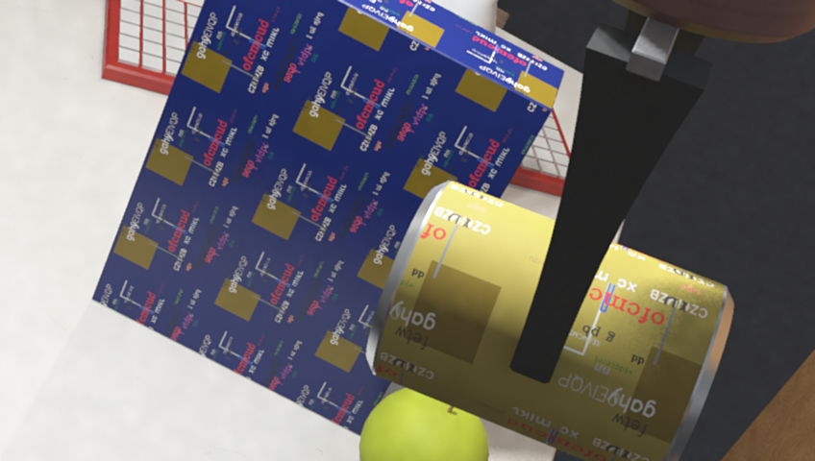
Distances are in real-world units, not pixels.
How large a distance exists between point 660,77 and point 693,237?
2503mm

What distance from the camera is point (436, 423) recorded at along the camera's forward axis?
79.3 cm

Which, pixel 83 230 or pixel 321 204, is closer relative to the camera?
pixel 321 204

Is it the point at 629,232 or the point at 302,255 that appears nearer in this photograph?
the point at 302,255

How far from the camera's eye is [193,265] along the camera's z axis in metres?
0.82

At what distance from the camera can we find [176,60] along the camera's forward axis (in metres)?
1.07

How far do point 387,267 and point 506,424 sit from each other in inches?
13.39

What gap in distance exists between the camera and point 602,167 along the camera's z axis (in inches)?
14.82

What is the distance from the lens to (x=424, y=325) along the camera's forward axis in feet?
1.43

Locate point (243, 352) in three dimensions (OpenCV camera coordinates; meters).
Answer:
(-0.105, 0.078, 0.849)

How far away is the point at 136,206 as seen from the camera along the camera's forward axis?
31.81 inches

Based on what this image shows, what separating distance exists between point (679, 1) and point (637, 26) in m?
0.09

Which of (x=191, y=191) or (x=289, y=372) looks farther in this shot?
(x=289, y=372)

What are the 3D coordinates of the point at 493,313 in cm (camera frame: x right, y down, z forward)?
(2.8, 2.7, 43.2)

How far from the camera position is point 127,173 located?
38.05 inches

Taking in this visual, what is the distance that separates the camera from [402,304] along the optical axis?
1.433ft

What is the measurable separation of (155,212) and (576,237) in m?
0.46
